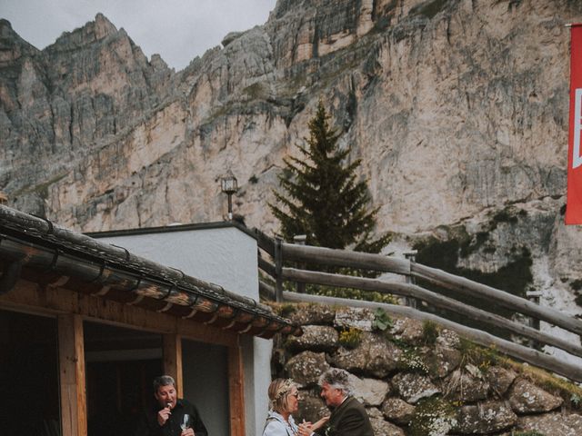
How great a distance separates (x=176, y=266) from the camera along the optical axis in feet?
27.1

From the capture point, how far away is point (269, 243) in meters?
9.32

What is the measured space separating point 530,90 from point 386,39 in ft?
52.4

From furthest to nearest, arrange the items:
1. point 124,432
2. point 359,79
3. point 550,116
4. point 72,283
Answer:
point 359,79 → point 550,116 → point 124,432 → point 72,283

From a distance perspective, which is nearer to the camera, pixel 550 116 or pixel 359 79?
pixel 550 116

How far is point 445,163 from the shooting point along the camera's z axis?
68438 millimetres

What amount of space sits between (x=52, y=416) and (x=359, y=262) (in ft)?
15.4

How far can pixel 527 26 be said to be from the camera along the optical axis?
69500mm

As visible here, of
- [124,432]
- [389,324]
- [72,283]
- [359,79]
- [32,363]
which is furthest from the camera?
[359,79]

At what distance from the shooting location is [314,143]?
27750mm

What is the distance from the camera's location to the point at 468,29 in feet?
237

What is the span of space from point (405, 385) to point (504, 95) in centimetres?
6251

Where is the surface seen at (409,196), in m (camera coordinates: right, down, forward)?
(10.28, -1.85, 68.94)

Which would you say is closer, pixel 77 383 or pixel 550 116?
pixel 77 383

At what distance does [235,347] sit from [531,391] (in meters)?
3.26

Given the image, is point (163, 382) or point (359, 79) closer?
point (163, 382)

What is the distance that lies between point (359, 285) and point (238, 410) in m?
2.61

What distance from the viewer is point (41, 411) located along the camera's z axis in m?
5.90

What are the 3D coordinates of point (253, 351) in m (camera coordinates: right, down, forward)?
(-0.39, 1.38, 8.20)

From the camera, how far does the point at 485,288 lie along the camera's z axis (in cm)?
938

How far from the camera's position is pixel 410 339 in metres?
8.71

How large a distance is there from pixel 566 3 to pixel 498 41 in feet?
22.2

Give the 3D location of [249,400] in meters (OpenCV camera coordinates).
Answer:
(-0.41, 1.82, 7.95)
